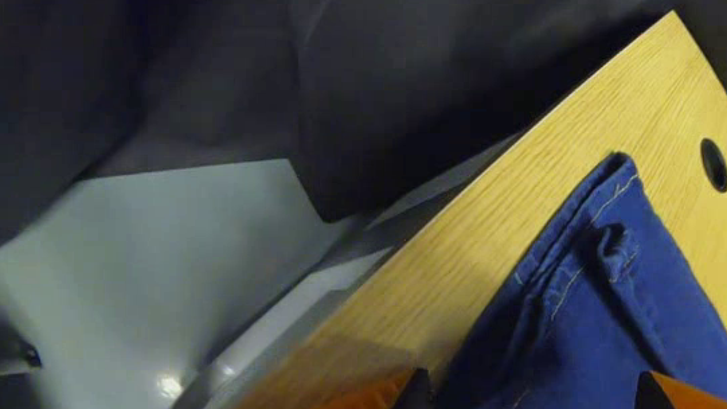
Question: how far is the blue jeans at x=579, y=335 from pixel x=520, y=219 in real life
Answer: That's roughly 2.7 inches.

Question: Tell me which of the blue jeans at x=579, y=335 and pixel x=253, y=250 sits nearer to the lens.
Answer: Should be the blue jeans at x=579, y=335.

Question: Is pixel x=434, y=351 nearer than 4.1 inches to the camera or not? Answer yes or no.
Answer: No

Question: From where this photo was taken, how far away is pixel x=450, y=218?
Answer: 6.9 inches.

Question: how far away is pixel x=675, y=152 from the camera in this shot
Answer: The depth is 10.3 inches.

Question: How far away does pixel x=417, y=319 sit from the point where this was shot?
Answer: About 6.2 inches.

